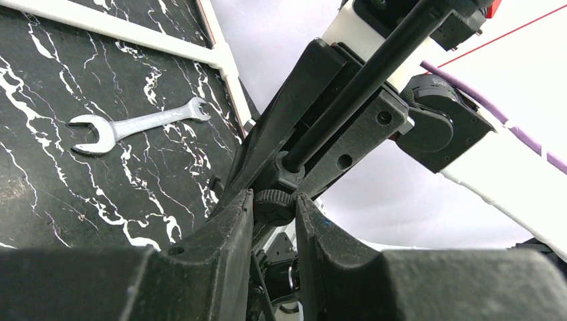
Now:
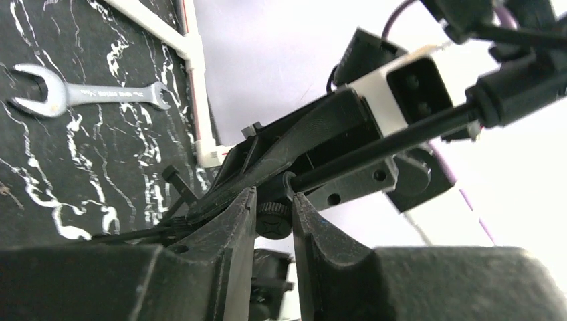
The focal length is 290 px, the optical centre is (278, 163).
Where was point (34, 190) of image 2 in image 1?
[104, 213]
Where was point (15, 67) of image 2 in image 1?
[71, 121]
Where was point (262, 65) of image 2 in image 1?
[292, 50]
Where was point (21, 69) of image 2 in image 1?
[76, 121]
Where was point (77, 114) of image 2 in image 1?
[127, 144]
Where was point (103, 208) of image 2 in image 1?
[164, 219]
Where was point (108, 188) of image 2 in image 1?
[166, 200]
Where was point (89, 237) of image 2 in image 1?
[156, 244]
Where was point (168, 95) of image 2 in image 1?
[208, 106]
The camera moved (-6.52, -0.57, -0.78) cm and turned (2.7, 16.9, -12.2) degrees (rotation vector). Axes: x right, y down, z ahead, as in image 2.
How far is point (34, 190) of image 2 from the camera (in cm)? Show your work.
Same point in image 1: (104, 213)
Lens distortion: small
Without the rotation = (104, 213) rotated by (-2.7, -16.9, 12.2) degrees = (-56, 183)
Parallax in x = -56 - 34 = -90 px
Pixels from centre = -56 - 278 = -334 px
Depth = (focal length * move right - pixels from centre * move ahead) / parallax = (290 * (-6.52) - (-334) * (-0.78)) / (-90) = (-1890.8 - 260.52) / (-90) = -2151.32 / (-90) = 23.9 cm
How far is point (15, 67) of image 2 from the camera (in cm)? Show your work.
Same point in image 1: (71, 121)
Lens distortion: small
Without the rotation = (71, 121) rotated by (-2.7, -16.9, 12.2) degrees = (-75, 57)
Parallax in x = -75 - 15 = -90 px
Pixels from centre = -75 - 278 = -353 px
Depth = (focal length * move right - pixels from centre * move ahead) / parallax = (290 * (-6.52) - (-353) * (-0.78)) / (-90) = (-1890.8 - 275.34) / (-90) = -2166.14 / (-90) = 24.1 cm
